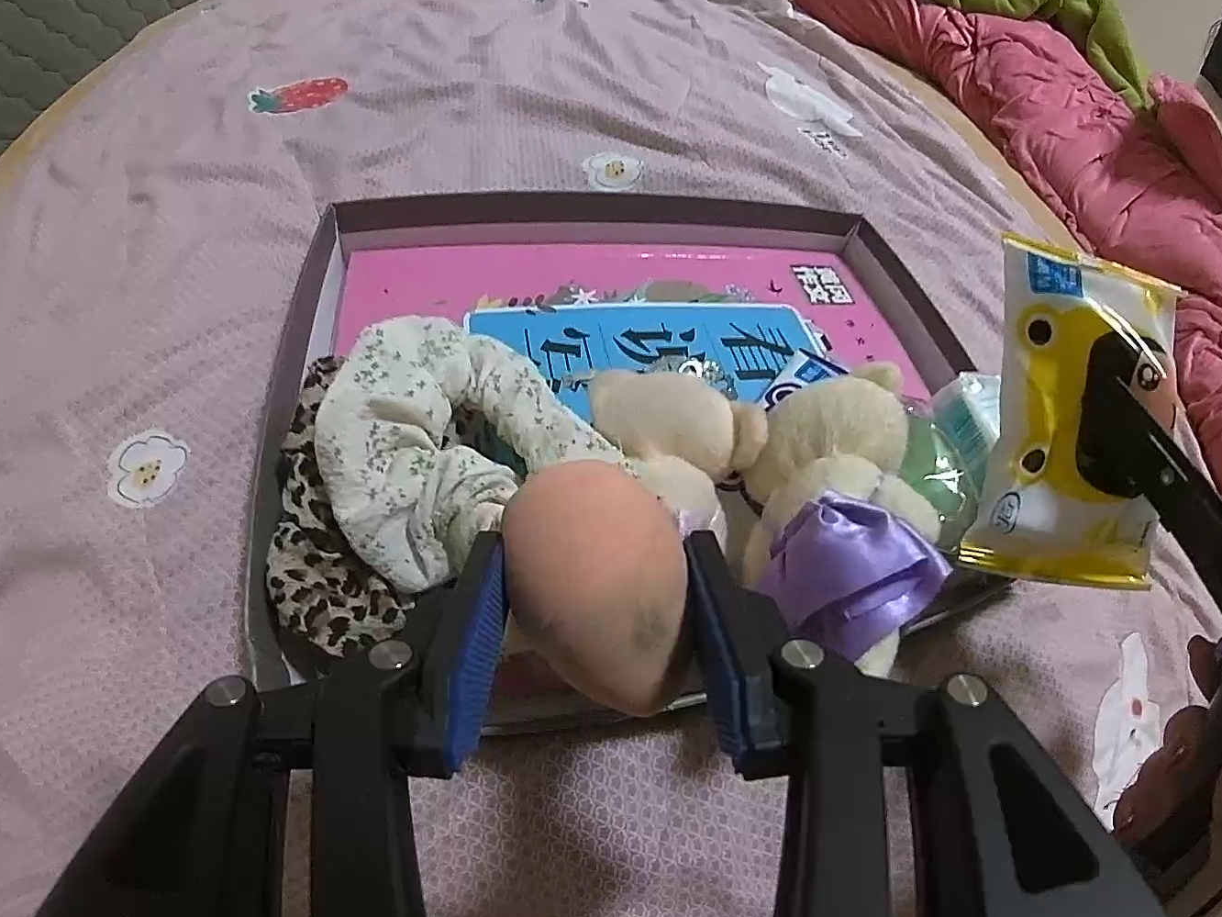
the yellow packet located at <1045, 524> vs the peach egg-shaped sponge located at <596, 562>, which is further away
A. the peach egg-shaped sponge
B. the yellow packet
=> B.
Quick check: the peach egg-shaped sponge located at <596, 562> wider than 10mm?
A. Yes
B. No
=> A.
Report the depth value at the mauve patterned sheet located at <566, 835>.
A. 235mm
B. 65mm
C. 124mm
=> C.
